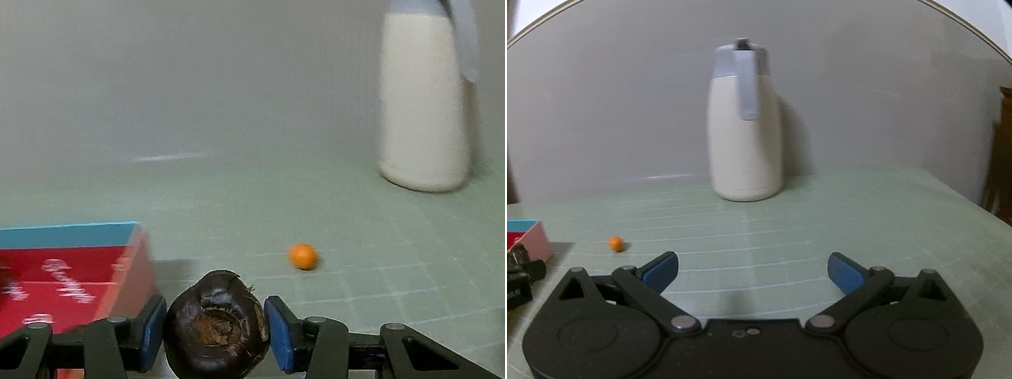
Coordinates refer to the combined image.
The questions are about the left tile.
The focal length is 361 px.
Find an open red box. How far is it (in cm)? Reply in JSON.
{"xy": [15, 308], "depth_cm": 27.1}
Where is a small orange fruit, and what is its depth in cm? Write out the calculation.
Location: (303, 256)
Endpoints: (288, 256), (318, 256)
Apparent size = 318 - 288 = 30 px
Real size: about 2.5 cm
Distance from the camera = focal length * real size / apparent size = 361 * 2.5 / 30 = 30.1 cm
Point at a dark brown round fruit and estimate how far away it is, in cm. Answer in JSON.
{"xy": [216, 334], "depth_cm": 12.7}
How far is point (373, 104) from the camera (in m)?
0.46
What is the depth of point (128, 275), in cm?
22.4
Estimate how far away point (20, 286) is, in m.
0.30
